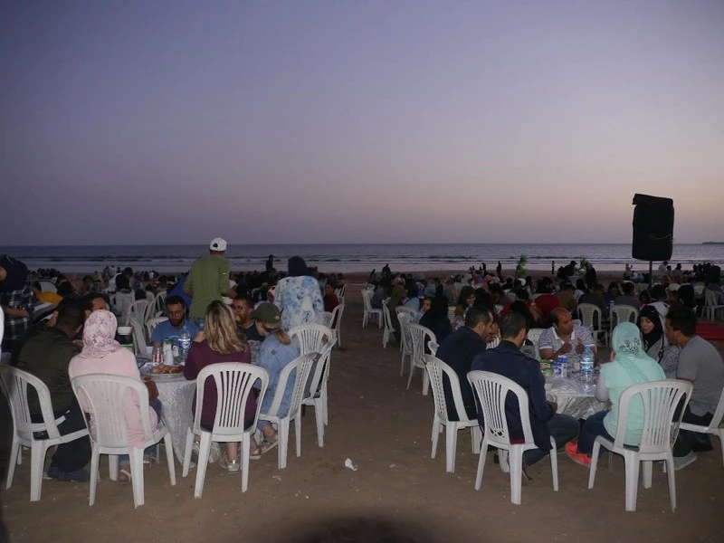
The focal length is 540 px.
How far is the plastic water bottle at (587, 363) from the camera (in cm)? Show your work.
Edge pixels: (586, 345), (586, 381)
True span ≈ 29.3 cm
Span in pixels = 381 - 345 = 36 px
Depth = focal length * true span / span in pixels = 540 * 29.3 / 36 = 439.5 cm
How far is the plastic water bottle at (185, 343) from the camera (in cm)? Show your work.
Edge pixels: (185, 325), (182, 365)
True span ≈ 34.9 cm
Span in pixels = sqrt((185 - 182)^2 + (365 - 325)^2) = 40 px
Depth = focal length * true span / span in pixels = 540 * 34.9 / 40 = 471.1 cm
